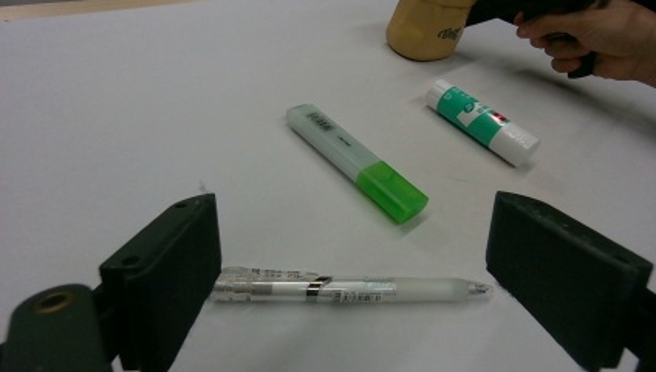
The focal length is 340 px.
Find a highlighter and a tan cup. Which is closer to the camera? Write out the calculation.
Highlighter: at (384, 185), depth ≈ 20.4 cm
Tan cup: at (427, 24), depth ≈ 34.7 cm
Compare the depths: 20.4 < 34.7
Answer: highlighter
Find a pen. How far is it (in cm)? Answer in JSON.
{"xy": [245, 284], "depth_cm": 15.2}
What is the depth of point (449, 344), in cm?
15.5
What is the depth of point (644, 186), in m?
0.270
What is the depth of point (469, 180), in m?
0.242
